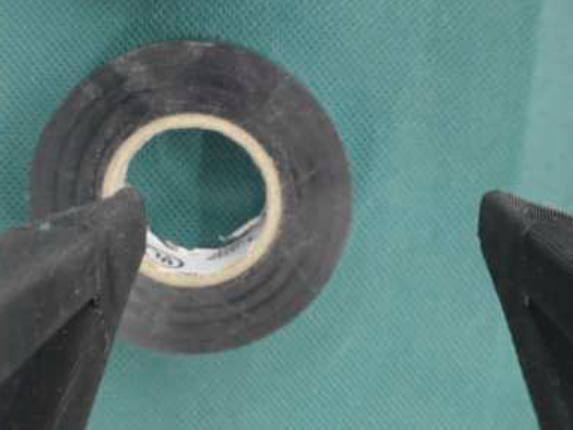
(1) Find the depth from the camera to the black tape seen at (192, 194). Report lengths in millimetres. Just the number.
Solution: 220
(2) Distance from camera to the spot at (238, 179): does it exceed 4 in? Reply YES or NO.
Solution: YES.
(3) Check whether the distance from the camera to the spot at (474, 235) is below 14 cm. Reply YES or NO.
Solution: NO.
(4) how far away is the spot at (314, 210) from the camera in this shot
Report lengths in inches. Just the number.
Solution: 8.0
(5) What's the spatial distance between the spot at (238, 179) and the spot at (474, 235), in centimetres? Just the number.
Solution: 5.7
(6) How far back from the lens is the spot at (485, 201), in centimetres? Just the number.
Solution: 16.3
